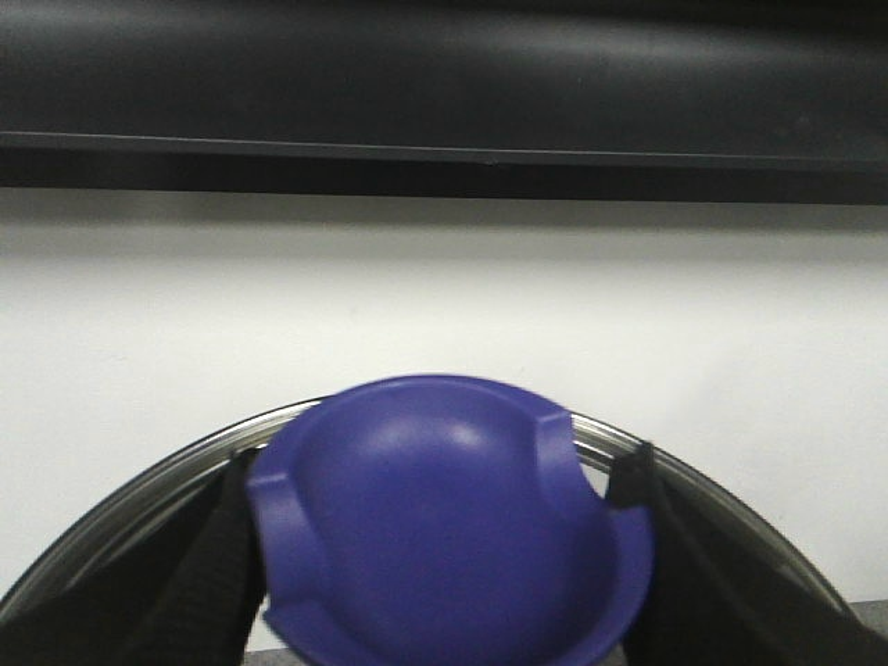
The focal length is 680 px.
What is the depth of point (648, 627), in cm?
9.4
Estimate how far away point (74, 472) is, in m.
0.387
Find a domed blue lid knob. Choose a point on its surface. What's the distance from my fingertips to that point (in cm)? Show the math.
Where the fingertips would meet: pixel (442, 500), depth ≈ 11.6 cm
Domed blue lid knob: pixel (436, 530), depth ≈ 11.1 cm
Ahead = object depth - fingertip depth = 11.1 - 11.6 = -0.5 cm
Right of the fingertips ≈ -0.1 cm
Down from the fingertips ≈ 0.3 cm
Distance = sqrt(ahead^2 + right^2 + down^2) = sqrt((-0.5)^2 + (-0.1)^2 + 0.3^2) = 0.6 cm
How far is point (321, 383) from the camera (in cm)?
39.4
